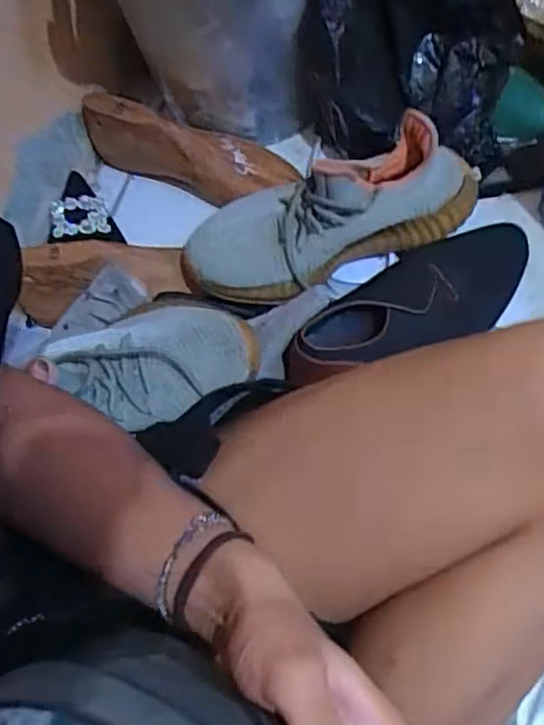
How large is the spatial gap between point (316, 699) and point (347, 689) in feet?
0.08

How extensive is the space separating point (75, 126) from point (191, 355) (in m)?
0.34

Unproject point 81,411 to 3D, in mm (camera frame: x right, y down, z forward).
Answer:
(-111, 34, 424)

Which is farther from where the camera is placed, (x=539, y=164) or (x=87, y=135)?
(x=87, y=135)

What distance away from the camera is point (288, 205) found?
2.222ft

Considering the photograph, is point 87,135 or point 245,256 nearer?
point 245,256

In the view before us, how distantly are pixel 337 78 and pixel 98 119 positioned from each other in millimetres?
269

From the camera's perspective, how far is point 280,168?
0.76 m

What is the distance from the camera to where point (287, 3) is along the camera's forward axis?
662 millimetres

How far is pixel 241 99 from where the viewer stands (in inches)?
30.23

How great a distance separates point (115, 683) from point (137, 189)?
0.67 metres

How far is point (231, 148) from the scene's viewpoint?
0.76 m

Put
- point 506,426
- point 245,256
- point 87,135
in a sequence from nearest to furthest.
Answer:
point 506,426
point 245,256
point 87,135

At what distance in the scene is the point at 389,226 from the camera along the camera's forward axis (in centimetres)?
65.2

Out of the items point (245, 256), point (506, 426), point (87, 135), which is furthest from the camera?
point (87, 135)

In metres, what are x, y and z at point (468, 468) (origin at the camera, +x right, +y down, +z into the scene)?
(0.091, 0.050, 0.286)

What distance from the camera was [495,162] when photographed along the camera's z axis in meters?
0.75

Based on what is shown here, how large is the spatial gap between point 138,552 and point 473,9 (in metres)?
0.60

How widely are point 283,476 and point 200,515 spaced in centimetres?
4.9

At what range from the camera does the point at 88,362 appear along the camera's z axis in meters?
0.62

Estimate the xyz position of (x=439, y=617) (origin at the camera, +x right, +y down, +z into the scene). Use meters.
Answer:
(0.084, 0.129, 0.308)

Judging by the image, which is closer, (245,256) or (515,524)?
(515,524)

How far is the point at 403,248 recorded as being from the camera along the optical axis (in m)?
0.69
